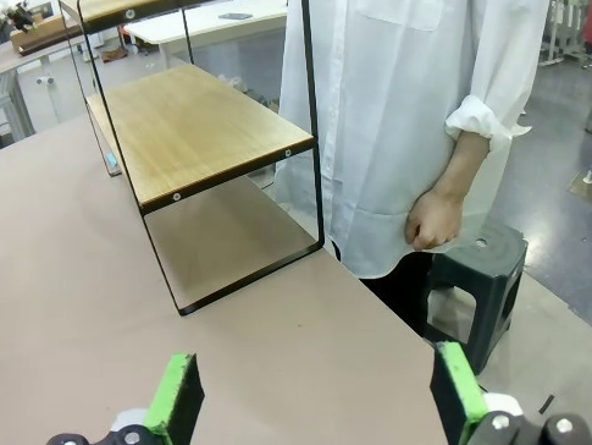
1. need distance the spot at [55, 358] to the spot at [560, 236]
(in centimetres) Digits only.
195.2
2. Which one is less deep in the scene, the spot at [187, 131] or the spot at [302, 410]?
spot at [302, 410]
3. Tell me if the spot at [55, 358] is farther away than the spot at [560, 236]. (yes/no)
no
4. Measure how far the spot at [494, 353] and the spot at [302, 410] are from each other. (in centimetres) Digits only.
115.1
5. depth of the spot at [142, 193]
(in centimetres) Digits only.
41.7
